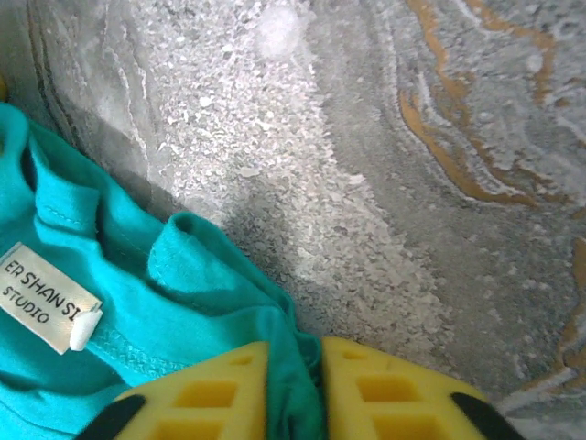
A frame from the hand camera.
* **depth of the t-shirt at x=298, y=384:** 0.080 m
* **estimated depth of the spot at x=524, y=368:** 0.076 m
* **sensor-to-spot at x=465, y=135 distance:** 0.072 m
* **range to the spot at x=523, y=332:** 0.074 m
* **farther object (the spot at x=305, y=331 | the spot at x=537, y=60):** the spot at x=305, y=331
